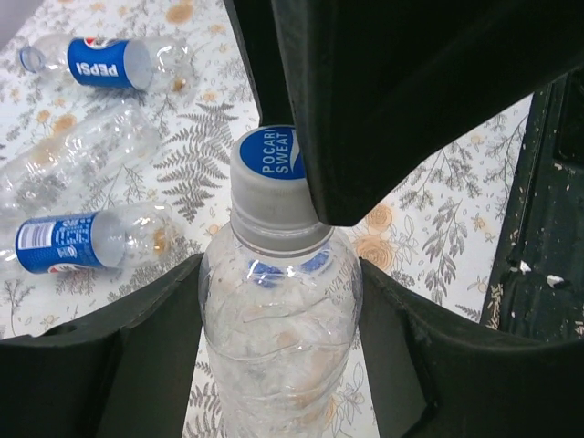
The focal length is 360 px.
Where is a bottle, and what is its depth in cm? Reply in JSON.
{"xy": [280, 283], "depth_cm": 11.0}
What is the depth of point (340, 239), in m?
0.124
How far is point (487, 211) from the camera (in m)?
0.353
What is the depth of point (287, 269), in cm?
10.9
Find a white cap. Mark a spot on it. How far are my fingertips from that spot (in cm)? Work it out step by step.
Where the fingertips would meet: pixel (281, 265), depth ≈ 14.9 cm
White cap: pixel (275, 218), depth ≈ 9.7 cm
Ahead = object depth - fingertip depth = 9.7 - 14.9 = -5.2 cm
Right of the fingertips ≈ -0.1 cm
Down from the fingertips ≈ -1.9 cm
Distance = √(ahead² + right² + down²) = √((-5.2)² + (-0.1)² + (-1.9)²) = 5.5 cm
